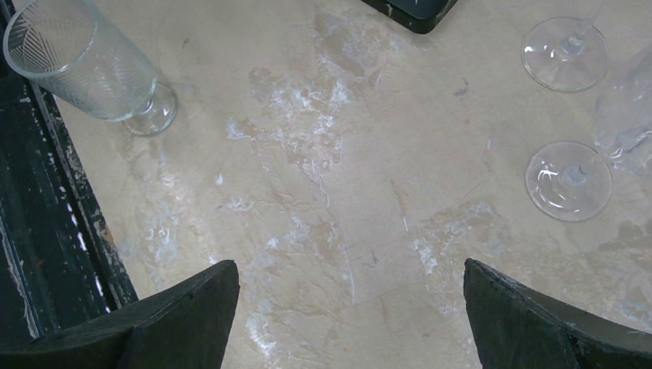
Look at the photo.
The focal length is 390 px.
Can you tell how far pixel (637, 279) is from the camera?
Answer:
27.8 cm
Can you tell how far pixel (464, 37) is from the camera?
Answer:
35.6 cm
Can you tell how far pixel (317, 115) is from the camera?
Answer:
35.9 cm
Can you tell how far pixel (105, 233) is from the camera?
Answer:
36.4 cm
Can you tell how far pixel (332, 111) is from the camera?
Answer:
35.8 cm
